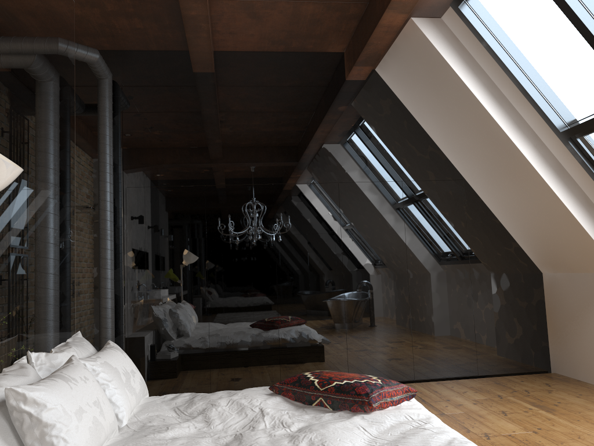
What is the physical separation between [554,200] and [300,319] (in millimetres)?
2498

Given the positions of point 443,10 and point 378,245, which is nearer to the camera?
point 443,10

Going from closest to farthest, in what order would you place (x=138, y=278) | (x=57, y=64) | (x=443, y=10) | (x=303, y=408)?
(x=303, y=408), (x=57, y=64), (x=443, y=10), (x=138, y=278)

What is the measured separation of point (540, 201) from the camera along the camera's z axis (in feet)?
14.8

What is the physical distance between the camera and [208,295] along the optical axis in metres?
4.91

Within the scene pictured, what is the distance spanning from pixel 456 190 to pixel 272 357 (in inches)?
99.0

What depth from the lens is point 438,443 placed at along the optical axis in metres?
2.11

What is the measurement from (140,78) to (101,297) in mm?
2132

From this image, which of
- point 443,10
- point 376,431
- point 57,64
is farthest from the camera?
point 443,10

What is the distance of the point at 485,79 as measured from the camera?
4.29 meters

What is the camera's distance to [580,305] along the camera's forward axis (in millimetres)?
4769

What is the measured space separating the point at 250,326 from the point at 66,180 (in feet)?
6.99

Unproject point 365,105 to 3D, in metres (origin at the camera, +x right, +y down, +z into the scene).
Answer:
(0.70, -1.20, 5.29)

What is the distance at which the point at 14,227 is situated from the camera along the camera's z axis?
2.86 m

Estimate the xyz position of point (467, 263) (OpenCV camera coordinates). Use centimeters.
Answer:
(174, 41, 526)

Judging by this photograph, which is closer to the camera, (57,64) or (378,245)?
(57,64)

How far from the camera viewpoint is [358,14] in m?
4.55

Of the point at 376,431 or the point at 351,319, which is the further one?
the point at 351,319

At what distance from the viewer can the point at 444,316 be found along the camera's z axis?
5.17 meters

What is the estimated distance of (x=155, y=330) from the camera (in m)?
4.82

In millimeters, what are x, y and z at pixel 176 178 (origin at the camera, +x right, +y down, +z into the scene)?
(-1172, -430, 4983)

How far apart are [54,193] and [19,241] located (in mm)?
691

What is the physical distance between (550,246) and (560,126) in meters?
1.33
